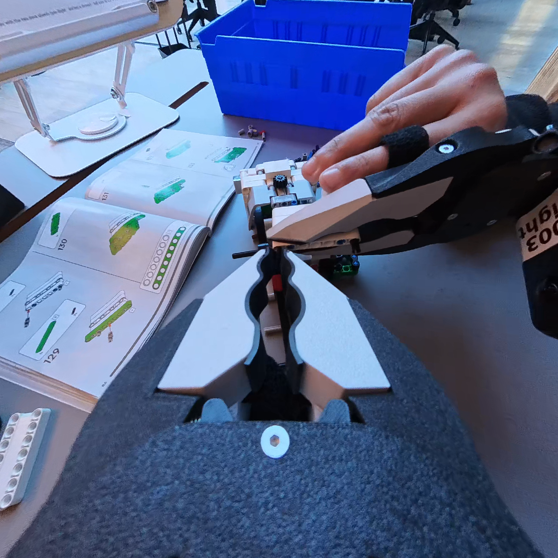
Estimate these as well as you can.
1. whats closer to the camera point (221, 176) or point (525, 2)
point (221, 176)
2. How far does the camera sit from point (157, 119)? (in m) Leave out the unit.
0.402
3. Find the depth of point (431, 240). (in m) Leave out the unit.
0.173
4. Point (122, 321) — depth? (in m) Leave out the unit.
0.213
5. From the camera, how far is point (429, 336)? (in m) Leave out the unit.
0.204
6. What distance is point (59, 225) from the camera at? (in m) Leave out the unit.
0.255
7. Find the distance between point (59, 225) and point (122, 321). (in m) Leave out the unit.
0.143
